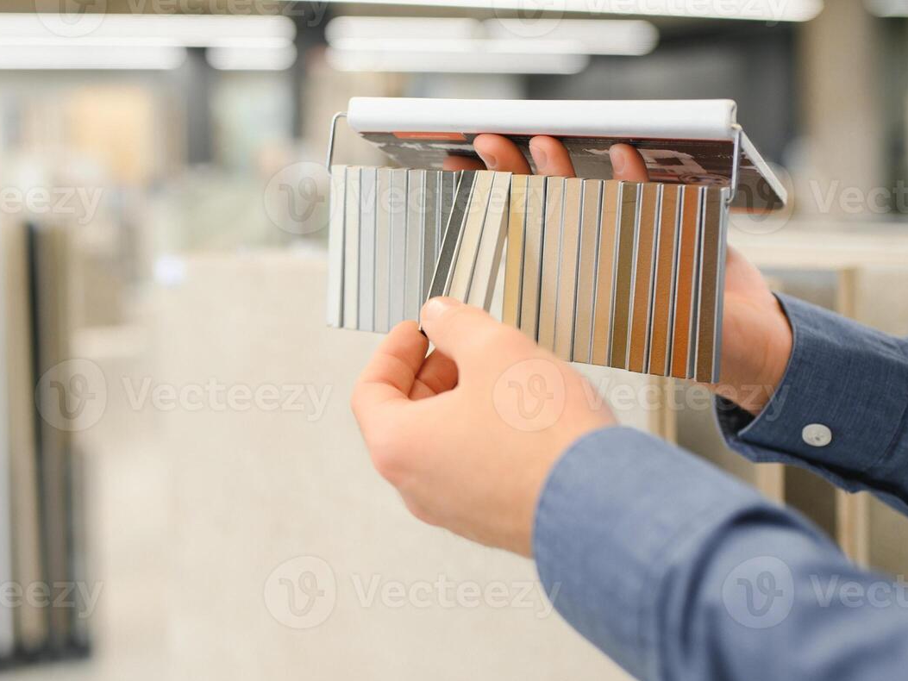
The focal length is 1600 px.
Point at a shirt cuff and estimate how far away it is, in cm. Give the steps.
Location: (624, 535)
Edges: (591, 641), (654, 439)
Apparent span = sqrt((654 - 591)**2 + (641 - 439)**2) = 212 px
True span ~ 8.9 cm
Distance = focal length * true span / apparent span = 1600 * 8.9 / 212 = 67.2 cm
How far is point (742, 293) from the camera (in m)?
0.94
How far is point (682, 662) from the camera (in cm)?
64.6
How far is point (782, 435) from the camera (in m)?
0.96
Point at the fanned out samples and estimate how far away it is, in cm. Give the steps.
Location: (536, 260)
Edges: (330, 230), (719, 287)
Apparent span = sqrt((719 - 330)**2 + (287 - 230)**2) = 393 px
True span ~ 21.5 cm
Distance = focal length * true span / apparent span = 1600 * 21.5 / 393 = 87.5 cm
